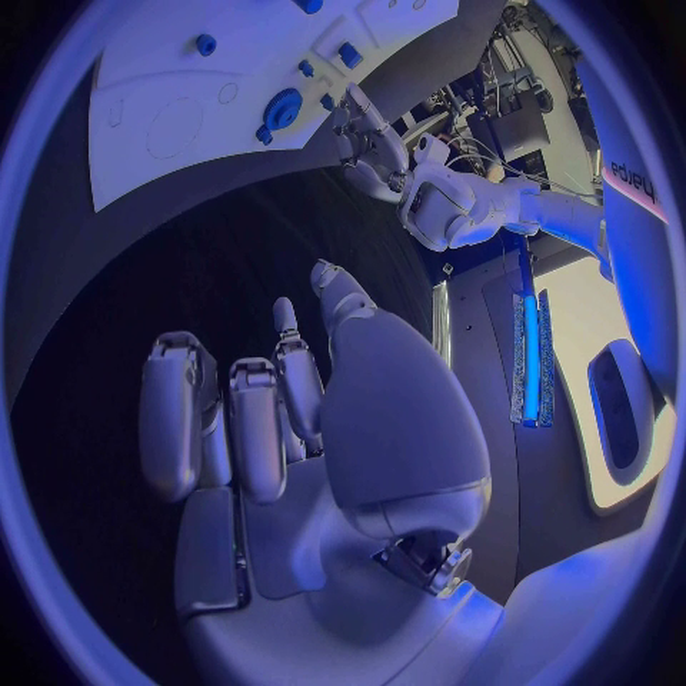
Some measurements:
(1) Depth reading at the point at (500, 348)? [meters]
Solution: 1.51
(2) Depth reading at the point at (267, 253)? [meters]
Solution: 0.70
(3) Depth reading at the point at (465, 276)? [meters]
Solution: 2.78
